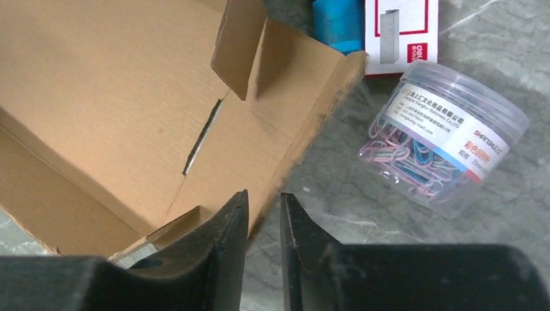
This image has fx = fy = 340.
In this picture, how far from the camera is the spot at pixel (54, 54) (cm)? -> 26.8 centimeters
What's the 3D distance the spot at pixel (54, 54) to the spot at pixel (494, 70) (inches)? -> 12.0 inches
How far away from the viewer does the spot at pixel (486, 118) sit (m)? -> 0.136 meters
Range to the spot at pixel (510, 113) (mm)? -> 136 millimeters
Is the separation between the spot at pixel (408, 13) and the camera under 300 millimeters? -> Yes
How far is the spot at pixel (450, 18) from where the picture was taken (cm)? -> 18.7 centimeters
